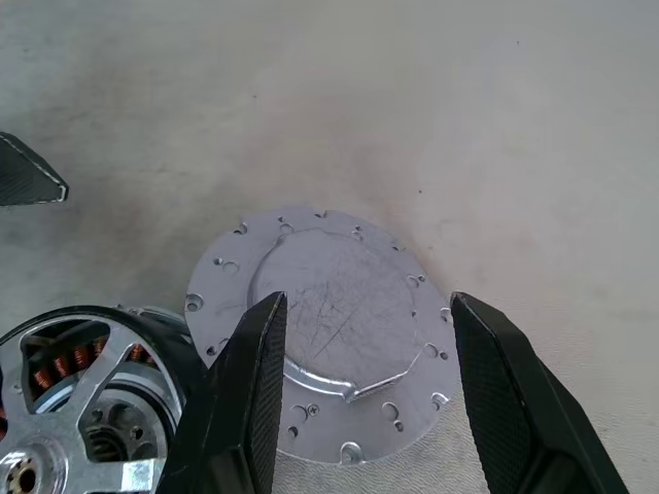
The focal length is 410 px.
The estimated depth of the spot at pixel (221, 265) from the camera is 0.13 m.
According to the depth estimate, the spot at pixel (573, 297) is 0.16 m from the camera.
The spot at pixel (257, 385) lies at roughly 0.07 m from the camera.
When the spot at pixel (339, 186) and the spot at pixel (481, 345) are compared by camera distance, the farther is the spot at pixel (339, 186).
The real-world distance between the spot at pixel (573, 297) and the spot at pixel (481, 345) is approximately 0.10 m.
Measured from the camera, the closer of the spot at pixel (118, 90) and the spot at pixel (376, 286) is the spot at pixel (376, 286).
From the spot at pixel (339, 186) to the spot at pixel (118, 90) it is 0.13 m.
